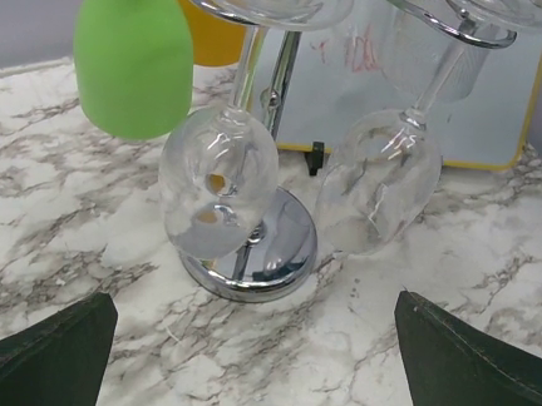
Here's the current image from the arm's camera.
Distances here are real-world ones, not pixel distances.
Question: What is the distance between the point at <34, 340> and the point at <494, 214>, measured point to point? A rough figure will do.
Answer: ~606 mm

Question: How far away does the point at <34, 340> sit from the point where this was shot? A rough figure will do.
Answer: ~103 mm

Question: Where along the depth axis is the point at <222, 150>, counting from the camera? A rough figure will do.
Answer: ~274 mm

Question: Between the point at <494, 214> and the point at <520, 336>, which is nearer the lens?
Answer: the point at <520, 336>

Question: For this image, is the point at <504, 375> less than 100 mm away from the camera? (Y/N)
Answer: Y

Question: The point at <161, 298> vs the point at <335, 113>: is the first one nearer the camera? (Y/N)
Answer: Y

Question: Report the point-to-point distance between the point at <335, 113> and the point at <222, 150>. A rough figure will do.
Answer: ~337 mm

